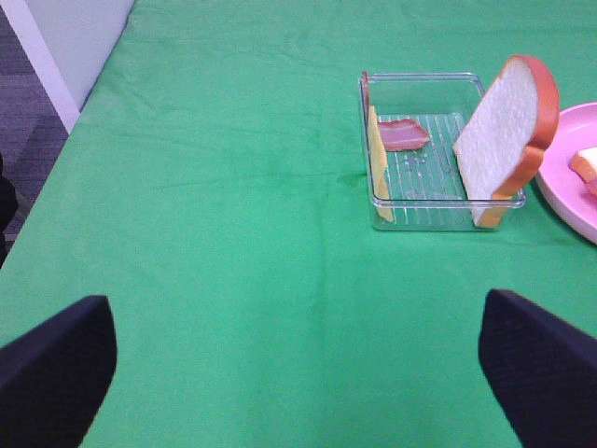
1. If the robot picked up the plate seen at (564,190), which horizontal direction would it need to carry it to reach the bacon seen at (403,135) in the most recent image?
left
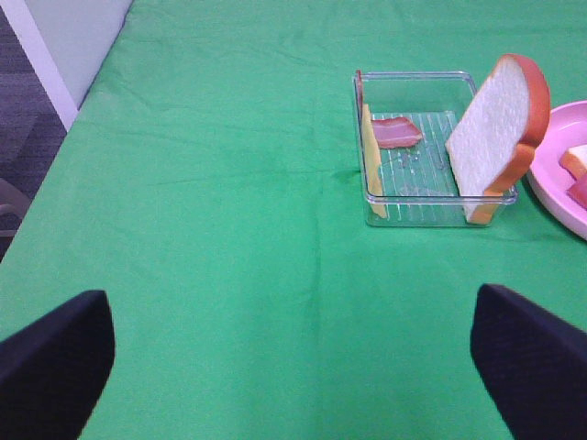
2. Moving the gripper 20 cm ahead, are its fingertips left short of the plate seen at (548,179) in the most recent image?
yep
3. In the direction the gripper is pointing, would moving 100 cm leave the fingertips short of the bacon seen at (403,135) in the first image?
nope
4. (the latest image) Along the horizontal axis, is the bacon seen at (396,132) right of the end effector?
yep
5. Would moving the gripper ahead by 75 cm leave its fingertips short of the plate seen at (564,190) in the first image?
nope
